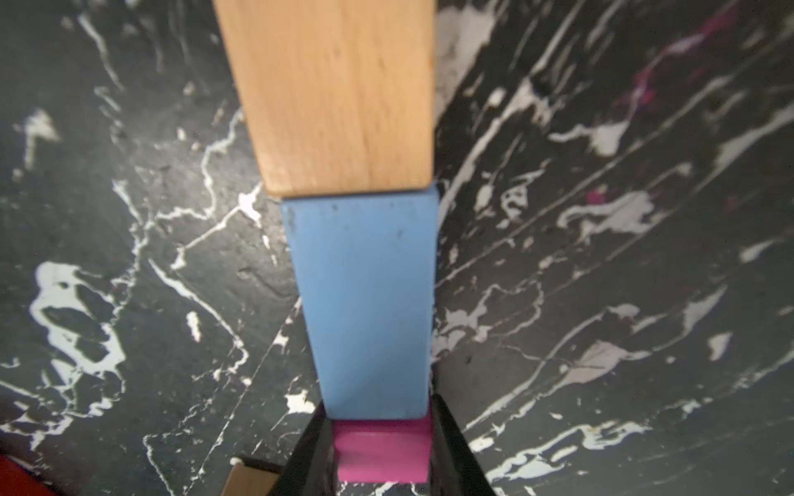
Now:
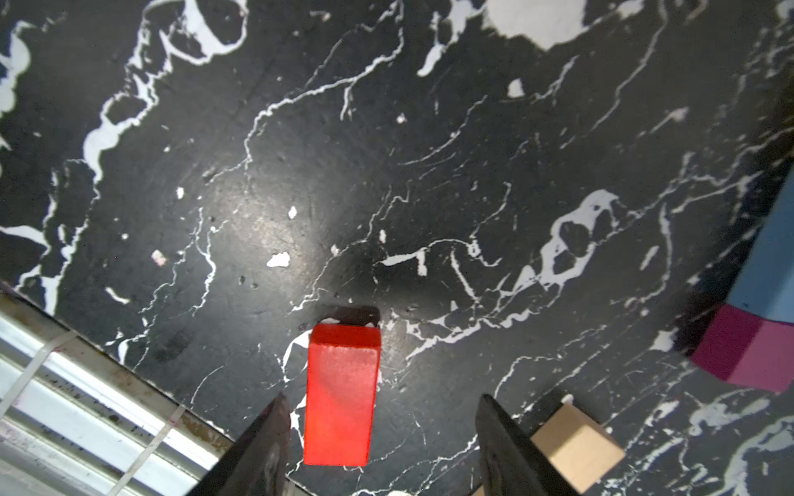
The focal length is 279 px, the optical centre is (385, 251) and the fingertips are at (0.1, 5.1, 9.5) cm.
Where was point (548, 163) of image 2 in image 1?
out of view
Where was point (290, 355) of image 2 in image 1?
out of view
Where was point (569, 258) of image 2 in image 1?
[94, 345]
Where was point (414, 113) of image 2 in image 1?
out of view
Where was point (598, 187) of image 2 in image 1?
[38, 261]
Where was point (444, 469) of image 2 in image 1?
out of view
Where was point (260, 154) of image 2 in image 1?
out of view
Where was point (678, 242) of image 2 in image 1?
[217, 302]
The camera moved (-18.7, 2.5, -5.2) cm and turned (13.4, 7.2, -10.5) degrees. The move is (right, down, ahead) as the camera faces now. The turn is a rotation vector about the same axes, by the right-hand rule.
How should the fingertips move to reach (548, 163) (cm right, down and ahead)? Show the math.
Same point in image 1: out of view, so can't triangulate
Depth ≈ 11.0 cm
Right of the camera ≈ 6.5 cm
Down from the camera ≈ -3.2 cm
Offset = (right, down, depth) - fingertips = (6.5, -3.2, 11.0) - (0.1, 5.1, 9.5) = (6.4, -8.3, 1.5) cm
Between the fingers? no
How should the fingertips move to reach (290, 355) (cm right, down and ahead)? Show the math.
Same point in image 1: out of view, so can't triangulate
Depth ≈ 12.9 cm
Right of the camera ≈ -4.4 cm
Down from the camera ≈ 4.5 cm
Offset = (right, down, depth) - fingertips = (-4.4, 4.5, 12.9) - (0.1, 5.1, 9.5) = (-4.5, -0.6, 3.4) cm
Between the fingers? no
